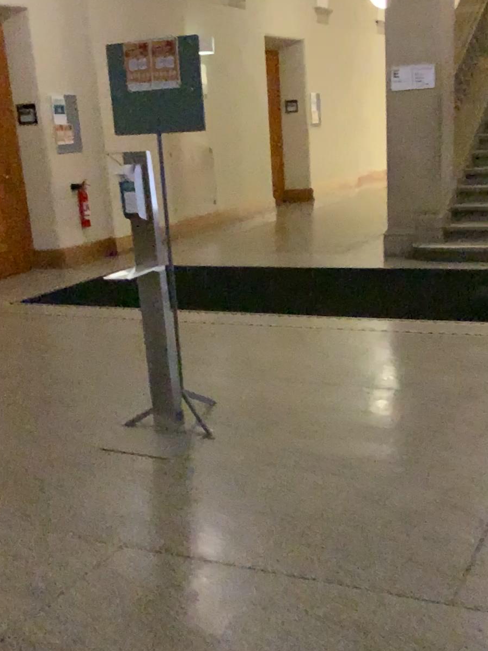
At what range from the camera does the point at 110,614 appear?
264cm

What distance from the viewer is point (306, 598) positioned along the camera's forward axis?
2654mm

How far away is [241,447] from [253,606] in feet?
4.36

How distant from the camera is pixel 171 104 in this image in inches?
156

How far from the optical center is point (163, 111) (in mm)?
3972

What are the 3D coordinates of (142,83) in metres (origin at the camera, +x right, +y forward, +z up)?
(-0.45, 3.96, 1.09)

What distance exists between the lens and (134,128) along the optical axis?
403cm

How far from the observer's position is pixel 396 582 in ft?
8.88

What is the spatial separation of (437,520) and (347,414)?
3.91 feet

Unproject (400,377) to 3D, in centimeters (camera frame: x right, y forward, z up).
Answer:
(87, 476, -29)

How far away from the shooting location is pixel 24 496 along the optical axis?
357cm

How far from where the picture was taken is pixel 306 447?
387cm

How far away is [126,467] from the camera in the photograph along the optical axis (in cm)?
379

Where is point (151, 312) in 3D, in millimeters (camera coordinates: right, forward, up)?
(-435, 4069, 60)
